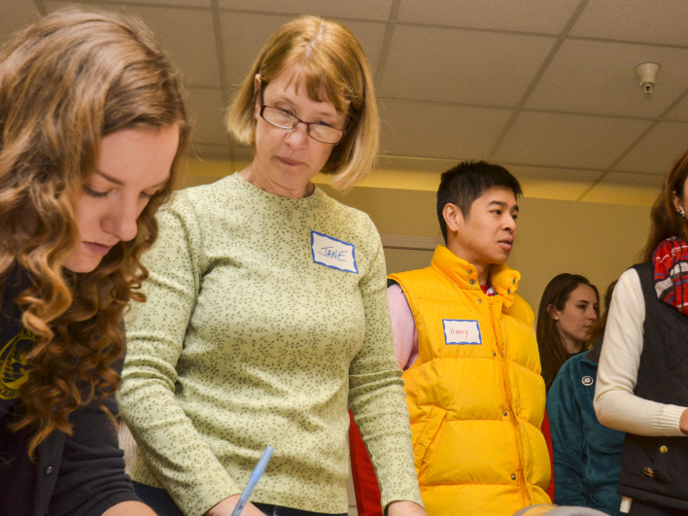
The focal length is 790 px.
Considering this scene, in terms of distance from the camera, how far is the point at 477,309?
2.00 m

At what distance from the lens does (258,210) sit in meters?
1.27

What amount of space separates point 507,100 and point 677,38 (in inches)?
33.0

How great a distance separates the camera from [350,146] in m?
1.37

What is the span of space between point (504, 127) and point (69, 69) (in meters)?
3.59

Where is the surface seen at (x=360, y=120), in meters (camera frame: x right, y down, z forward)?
(0.03, -0.23, 1.36)

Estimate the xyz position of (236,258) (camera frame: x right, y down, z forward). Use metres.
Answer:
(-0.16, 0.00, 1.19)

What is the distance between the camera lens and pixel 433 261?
7.08ft

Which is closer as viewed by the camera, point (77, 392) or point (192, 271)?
point (77, 392)

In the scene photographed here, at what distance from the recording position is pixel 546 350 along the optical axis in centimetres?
322

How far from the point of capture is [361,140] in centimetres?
136

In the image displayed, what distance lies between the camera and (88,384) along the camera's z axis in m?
0.94

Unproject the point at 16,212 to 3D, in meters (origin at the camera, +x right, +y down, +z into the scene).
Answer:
(-0.32, -0.04, 0.76)

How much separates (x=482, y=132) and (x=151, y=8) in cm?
187

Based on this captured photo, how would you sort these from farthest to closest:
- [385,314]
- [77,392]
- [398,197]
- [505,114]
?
[398,197] > [505,114] > [385,314] > [77,392]

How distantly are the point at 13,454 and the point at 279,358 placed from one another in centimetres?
39

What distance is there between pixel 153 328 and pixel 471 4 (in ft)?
7.90

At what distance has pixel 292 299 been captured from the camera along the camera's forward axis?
1.19 m

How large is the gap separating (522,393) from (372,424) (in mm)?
703

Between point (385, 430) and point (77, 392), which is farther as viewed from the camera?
point (385, 430)

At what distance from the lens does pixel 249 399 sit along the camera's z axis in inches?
43.9

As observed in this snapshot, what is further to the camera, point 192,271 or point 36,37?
point 192,271

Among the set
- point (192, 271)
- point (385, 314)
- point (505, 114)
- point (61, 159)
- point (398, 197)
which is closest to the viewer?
point (61, 159)
